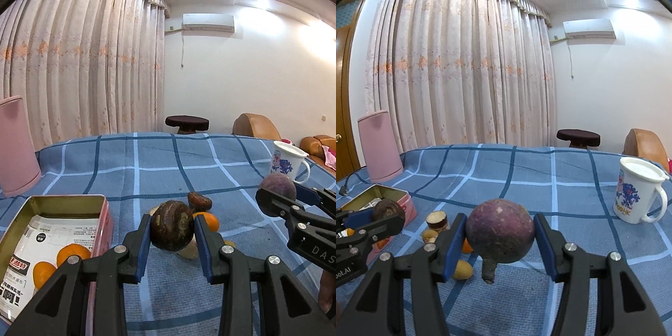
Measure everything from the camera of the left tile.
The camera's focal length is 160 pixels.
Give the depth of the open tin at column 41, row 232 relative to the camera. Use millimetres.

174 millimetres

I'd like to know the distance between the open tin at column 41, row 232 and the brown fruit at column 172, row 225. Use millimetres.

223 millimetres

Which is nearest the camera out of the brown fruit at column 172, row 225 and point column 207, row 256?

point column 207, row 256

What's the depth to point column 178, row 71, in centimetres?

224.1 centimetres

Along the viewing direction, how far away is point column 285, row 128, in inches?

83.9 inches

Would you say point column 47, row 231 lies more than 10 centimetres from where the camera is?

yes

